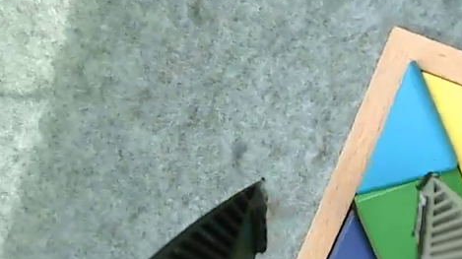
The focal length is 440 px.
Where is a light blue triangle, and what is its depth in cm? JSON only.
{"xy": [413, 148], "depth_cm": 14.5}
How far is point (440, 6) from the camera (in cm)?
14.2
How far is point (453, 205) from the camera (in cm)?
11.2
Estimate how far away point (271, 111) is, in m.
0.162
